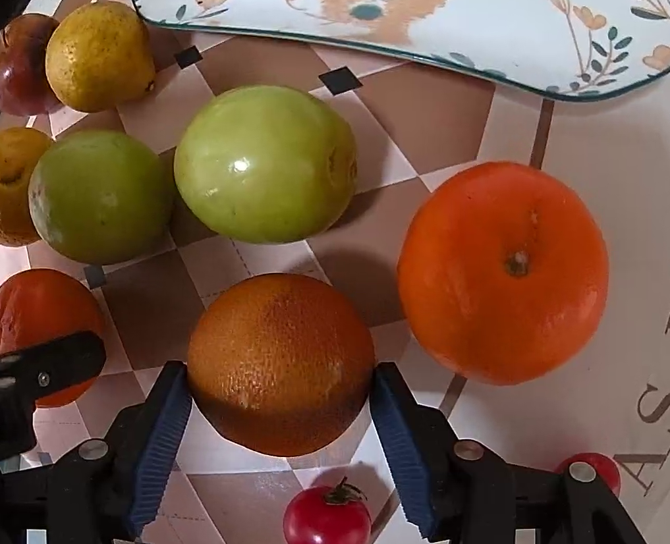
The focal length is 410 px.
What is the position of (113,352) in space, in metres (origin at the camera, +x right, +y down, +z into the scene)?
(-0.102, 0.038, 0.167)

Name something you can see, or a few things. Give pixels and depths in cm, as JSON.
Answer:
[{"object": "cherry tomato", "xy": [327, 524], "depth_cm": 11.7}]

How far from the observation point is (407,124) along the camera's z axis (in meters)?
0.146

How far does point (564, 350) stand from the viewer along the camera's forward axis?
0.298 ft

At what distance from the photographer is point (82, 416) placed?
0.169 meters

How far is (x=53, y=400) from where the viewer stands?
0.432 ft

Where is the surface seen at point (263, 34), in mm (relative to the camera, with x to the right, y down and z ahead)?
(-24, -89, 133)

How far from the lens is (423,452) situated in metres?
0.077

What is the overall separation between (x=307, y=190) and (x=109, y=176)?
71 mm

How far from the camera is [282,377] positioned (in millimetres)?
97

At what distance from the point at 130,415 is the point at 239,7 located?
17.5 cm

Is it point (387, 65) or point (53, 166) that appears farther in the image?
point (387, 65)

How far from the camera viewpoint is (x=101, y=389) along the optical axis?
0.167 meters

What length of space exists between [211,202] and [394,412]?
0.077m

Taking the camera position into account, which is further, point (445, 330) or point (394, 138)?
point (394, 138)

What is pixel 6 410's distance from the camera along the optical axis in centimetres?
7.2

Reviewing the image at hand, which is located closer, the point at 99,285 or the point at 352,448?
the point at 352,448

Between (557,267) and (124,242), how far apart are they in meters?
0.140
